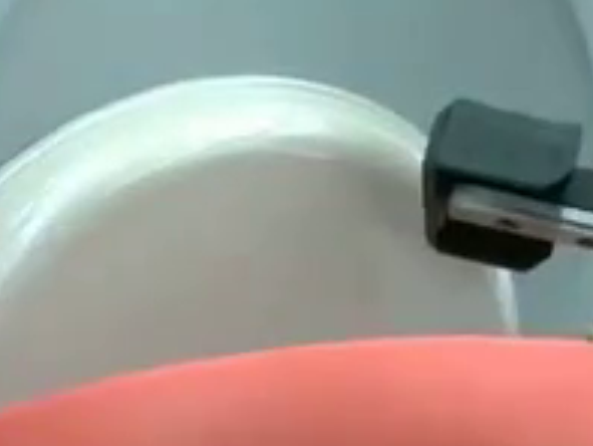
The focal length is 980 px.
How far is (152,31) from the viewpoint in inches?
9.97

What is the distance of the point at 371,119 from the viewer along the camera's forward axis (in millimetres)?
264

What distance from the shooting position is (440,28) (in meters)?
0.28

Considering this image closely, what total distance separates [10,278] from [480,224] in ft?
0.34

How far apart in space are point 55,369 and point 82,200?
1.50 inches

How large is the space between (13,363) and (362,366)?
11.9 centimetres

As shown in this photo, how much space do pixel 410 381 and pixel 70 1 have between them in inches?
6.00

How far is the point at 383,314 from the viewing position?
25.5cm

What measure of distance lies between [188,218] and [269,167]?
2.3 cm

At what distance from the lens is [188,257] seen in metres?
0.24

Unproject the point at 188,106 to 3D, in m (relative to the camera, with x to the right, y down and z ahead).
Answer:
(-0.024, -0.027, 0.247)

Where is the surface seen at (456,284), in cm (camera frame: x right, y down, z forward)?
(4.3, 1.6, 25.7)

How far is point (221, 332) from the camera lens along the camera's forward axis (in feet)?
0.80

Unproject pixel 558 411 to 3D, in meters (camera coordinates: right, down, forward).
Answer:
(0.036, 0.026, 0.129)

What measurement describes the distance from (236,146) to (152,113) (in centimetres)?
2.2

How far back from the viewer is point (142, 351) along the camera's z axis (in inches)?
9.29

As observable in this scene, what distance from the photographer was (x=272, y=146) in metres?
0.24

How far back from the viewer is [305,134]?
245 mm
